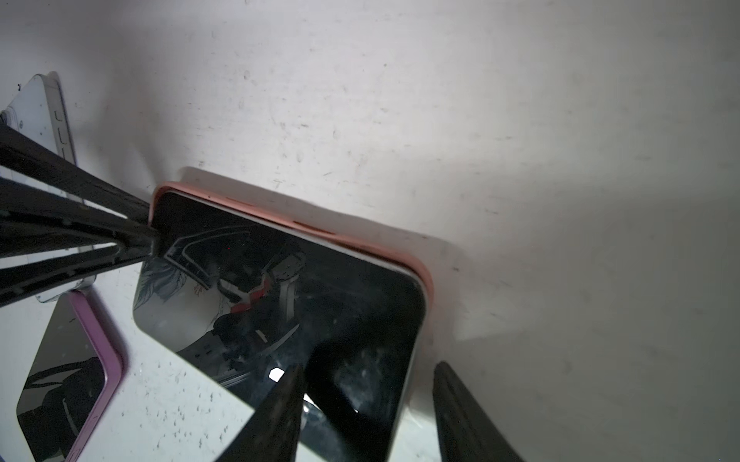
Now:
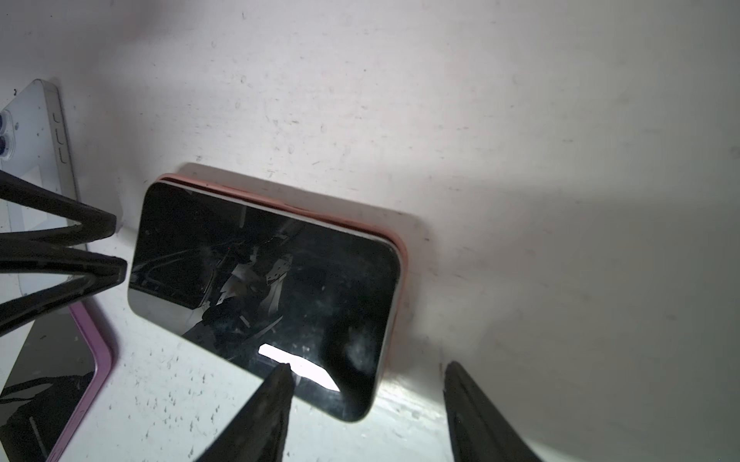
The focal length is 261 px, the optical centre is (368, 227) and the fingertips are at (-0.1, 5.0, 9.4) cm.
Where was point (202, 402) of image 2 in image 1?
[211, 420]
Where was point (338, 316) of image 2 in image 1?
[352, 355]
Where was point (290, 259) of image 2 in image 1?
[300, 284]
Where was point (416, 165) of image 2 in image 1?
[444, 181]
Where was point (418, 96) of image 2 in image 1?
[448, 96]
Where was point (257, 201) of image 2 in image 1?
[263, 218]
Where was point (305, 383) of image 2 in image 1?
[311, 428]
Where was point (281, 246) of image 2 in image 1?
[291, 267]
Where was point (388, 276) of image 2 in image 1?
[411, 313]
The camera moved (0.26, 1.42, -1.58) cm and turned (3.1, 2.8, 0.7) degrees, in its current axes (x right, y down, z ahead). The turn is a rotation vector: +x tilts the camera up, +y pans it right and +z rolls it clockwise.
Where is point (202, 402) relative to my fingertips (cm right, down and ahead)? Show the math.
Match in image 1: (211, 420)
Lens distortion: small
Corrected for the turn = (211, 420) rotated by (-3.1, -2.8, -0.7) degrees = (188, 452)
Disparity in y = 452 − 402 = 50 px
Pixels from centre = 452 − 227 = 225 px
Depth = (focal length × move down − pixels from centre × move ahead) / disparity = (261 × 1.42 − 225 × (-1.58)) / 50 = (370.62 − (-355.5)) / 50 = 726.12 / 50 = 14.5 cm
Right of the camera ≈ -9.3 cm
Down from the camera ≈ 9.2 cm
From the fingertips = (right, down, depth) − fingertips = (-9.3, 9.2, 14.5) − (-0.1, 5.0, 9.4) = (-9.2, 4.2, 5.1) cm
Between the fingers? no
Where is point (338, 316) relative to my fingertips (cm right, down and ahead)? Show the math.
Match in image 1: (352, 355)
Lens distortion: small
Corrected for the turn = (352, 355) rotated by (-3.1, -2.8, -0.7) degrees = (340, 374)
Disparity in y = 374 − 316 = 58 px
Pixels from centre = 374 − 227 = 147 px
Depth = (focal length × move down − pixels from centre × move ahead) / disparity = (261 × 1.42 − 147 × (-1.58)) / 58 = (370.62 − (-232.26)) / 58 = 602.88 / 58 = 10.4 cm
Right of the camera = (x − centre x) × depth / focal length = (338 − 368) × 10.4 / 261 = -1.2 cm
Down from the camera = (y − centre y) × depth / focal length = (316 − 227) × 10.4 / 261 = 3.5 cm
From the fingertips = (right, down, depth) − fingertips = (-1.2, 3.5, 10.4) − (-0.1, 5.0, 9.4) = (-1.1, -1.5, 1.0) cm
Between the fingers? no
